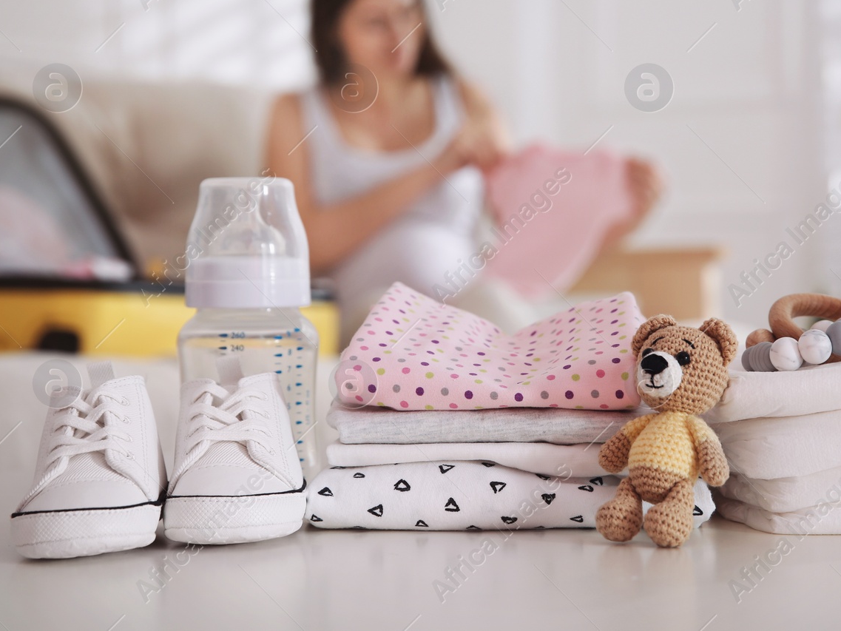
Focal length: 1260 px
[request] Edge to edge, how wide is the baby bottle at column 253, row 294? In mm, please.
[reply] About 68 mm.
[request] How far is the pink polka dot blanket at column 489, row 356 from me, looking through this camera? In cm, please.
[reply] About 68.3 cm.
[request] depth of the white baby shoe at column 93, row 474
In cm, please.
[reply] About 58.8 cm.
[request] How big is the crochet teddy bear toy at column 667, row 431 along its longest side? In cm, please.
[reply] About 10.6 cm.
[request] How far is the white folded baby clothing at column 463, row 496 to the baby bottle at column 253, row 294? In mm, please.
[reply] About 152 mm.
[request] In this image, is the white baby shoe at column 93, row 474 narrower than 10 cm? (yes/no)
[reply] Yes.
